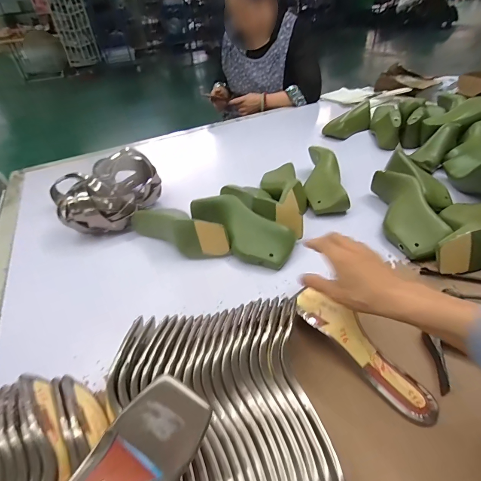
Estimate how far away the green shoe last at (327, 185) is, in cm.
71.0
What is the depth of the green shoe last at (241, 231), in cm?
57.6
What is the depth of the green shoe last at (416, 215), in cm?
58.3
